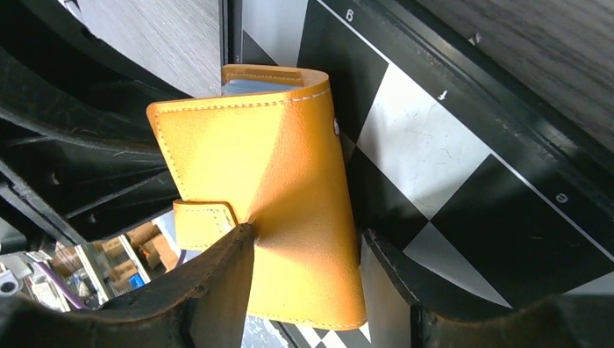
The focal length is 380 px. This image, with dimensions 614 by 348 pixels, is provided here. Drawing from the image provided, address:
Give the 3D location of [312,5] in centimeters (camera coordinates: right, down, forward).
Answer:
(0.2, -5.1, 11.6)

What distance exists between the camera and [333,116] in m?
0.124

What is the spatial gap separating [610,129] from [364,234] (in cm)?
7.3

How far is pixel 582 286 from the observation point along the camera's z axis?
0.276ft

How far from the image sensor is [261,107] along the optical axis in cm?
12.2

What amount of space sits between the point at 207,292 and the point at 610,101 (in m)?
0.097

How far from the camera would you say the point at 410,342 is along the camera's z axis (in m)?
0.069

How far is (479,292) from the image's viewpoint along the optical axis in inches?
4.43

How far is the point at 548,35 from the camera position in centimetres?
8.7

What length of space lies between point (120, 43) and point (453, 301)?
45.8cm

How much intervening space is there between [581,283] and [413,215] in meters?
0.049

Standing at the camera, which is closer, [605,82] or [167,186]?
[605,82]

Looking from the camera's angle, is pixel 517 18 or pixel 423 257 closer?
pixel 517 18

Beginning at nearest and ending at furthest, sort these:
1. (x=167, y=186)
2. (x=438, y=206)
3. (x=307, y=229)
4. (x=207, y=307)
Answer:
(x=207, y=307)
(x=438, y=206)
(x=307, y=229)
(x=167, y=186)

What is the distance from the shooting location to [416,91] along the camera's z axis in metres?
0.099

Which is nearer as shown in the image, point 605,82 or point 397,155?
point 605,82

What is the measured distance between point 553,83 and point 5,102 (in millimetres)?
148

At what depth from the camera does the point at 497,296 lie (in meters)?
0.107

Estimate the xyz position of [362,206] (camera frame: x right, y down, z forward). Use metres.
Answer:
(0.021, 0.013, 0.143)

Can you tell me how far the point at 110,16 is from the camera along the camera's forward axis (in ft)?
1.350

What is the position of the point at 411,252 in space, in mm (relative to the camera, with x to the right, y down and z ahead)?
(37, 28, 131)

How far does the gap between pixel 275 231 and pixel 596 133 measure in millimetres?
104

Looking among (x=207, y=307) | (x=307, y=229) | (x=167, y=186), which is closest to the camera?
(x=207, y=307)
